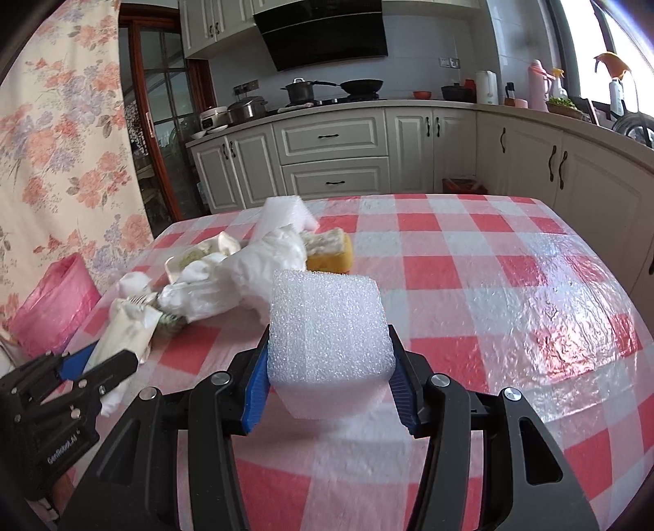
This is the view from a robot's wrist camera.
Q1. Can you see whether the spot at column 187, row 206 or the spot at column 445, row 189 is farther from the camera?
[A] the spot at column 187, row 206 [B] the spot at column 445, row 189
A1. [A] the spot at column 187, row 206

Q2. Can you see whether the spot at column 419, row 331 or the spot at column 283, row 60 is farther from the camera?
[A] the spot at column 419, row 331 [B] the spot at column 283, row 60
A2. [B] the spot at column 283, row 60

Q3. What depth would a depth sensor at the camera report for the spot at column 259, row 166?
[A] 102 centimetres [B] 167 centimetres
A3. [B] 167 centimetres

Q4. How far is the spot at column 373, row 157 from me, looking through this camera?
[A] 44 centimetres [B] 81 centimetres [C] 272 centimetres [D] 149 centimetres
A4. [D] 149 centimetres

